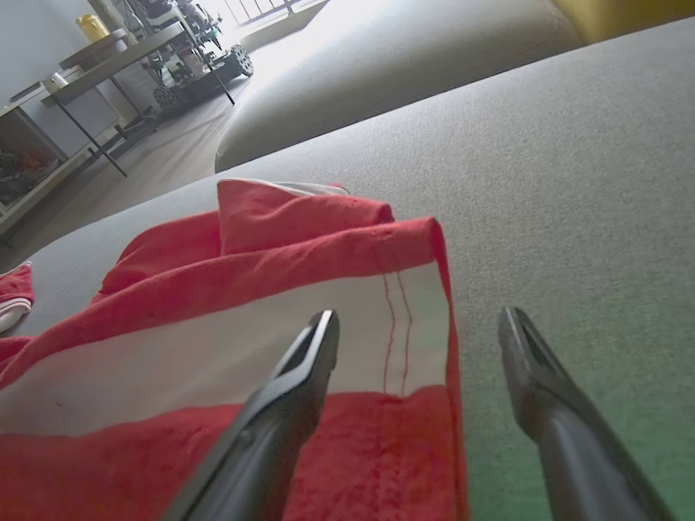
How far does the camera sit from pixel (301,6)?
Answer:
I'd say 310.6 cm.
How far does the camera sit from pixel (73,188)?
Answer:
I'd say 249.0 cm.
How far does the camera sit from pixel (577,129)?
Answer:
I'd say 20.4 cm.
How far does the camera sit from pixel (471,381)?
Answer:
I'd say 13.3 cm.
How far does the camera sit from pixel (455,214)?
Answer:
I'd say 20.0 cm.
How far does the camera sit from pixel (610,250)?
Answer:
I'd say 14.2 cm.
